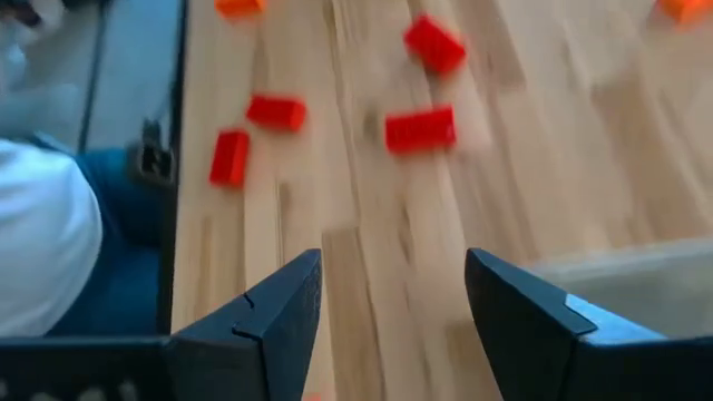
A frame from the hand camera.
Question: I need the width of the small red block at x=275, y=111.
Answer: 1.4 in or so.

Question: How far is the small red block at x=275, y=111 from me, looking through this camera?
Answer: Maybe 15.5 in.

